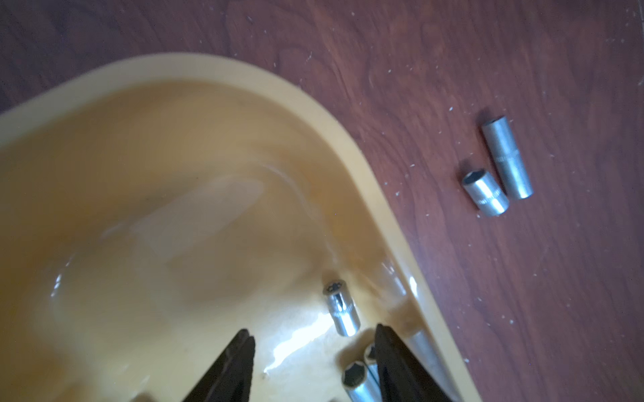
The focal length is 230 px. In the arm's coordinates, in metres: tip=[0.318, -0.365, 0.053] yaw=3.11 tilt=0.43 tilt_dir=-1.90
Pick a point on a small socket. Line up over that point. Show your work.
Small socket: pixel (341, 308)
Spot straight below the gripper: (310, 293)
Error right in the image ≈ 0.016 m
Error up in the image ≈ -0.006 m
Image right, in the arm's axes = (cos(yaw), sin(yaw)) = (cos(3.11), sin(3.11)) = (-1.000, 0.032)
Image up, in the arm's axes = (-sin(yaw), cos(yaw)) = (-0.032, -1.000)
Move = error right × image right + error up × image up = 0.016 × (-1.000, 0.032) + (-0.006) × (-0.032, -1.000) = (-0.016, 0.007) m
New position = tip + move = (0.318, -0.365) + (-0.016, 0.007) = (0.302, -0.358) m
Length of the move = √((-0.016)² + 0.007²) = 0.017 m
Lined up already (within 0.02 m)? 0.017 < 0.02, so yes
